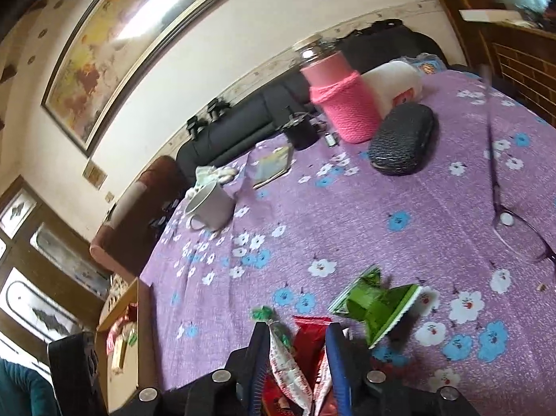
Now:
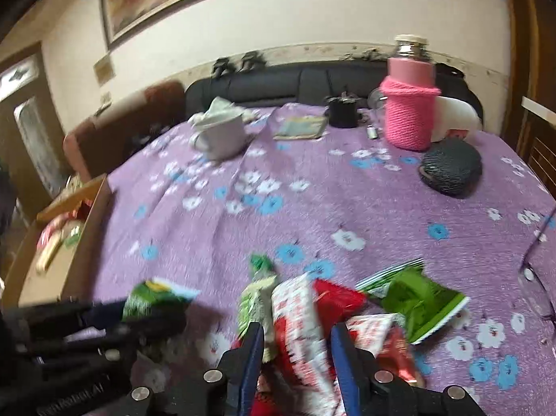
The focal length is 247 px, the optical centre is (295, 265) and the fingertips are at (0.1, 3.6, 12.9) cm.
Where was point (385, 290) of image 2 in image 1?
[345, 307]
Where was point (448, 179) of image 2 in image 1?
[396, 161]
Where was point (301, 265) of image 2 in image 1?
[292, 303]
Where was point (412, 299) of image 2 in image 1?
[364, 310]
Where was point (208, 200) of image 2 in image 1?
[219, 272]
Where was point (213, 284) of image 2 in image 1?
[237, 341]
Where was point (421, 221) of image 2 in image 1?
[381, 218]
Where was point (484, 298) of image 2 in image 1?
[453, 272]
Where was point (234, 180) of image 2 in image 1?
[231, 247]
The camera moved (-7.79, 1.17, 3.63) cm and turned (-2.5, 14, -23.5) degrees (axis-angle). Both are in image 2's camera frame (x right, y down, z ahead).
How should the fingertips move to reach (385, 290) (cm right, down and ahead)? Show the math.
In image 1: (345, 307)
Lens distortion: small
Without the rotation = (345, 307) rotated by (2.5, -14, 23.5) degrees = (267, 300)
Parallax in x = 267 - 385 = -118 px
Pixels from centre = 267 - 295 = -28 px
Depth = (focal length * move right - pixels from centre * move ahead) / parallax = (247 * (-7.79) - (-28) * 3.63) / (-118) = (-1924.13 - (-101.64)) / (-118) = -1822.49 / (-118) = 15.4 cm
Right of the camera ≈ 5.9 cm
Down from the camera ≈ 1.6 cm
Offset = (right, down, depth) - fingertips = (5.9, 1.6, 15.4) - (0.1, 3.6, 12.9) = (5.8, -2.0, 2.5) cm
Between the fingers? no
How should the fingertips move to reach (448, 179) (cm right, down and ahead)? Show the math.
In image 1: (396, 161)
Lens distortion: too large to triangulate
Estimated depth ≈ 21.9 cm
Right of the camera ≈ 16.6 cm
Down from the camera ≈ -9.4 cm
Offset = (right, down, depth) - fingertips = (16.6, -9.4, 21.9) - (0.1, 3.6, 12.9) = (16.5, -13.0, 9.0) cm
Between the fingers? no
